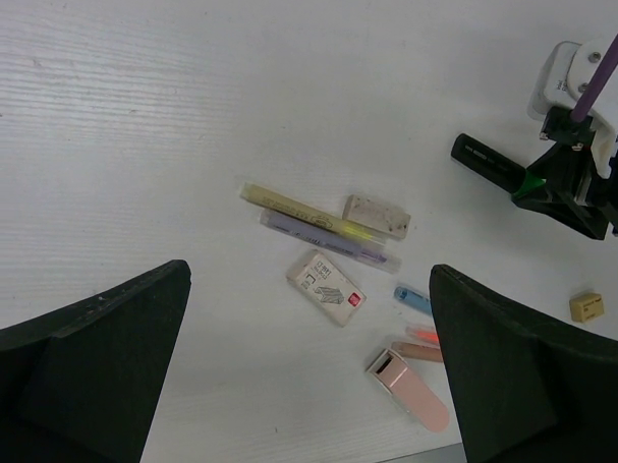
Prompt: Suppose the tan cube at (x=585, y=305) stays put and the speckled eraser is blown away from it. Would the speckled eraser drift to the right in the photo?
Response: No

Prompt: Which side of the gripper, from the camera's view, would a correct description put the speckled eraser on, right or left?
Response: Right

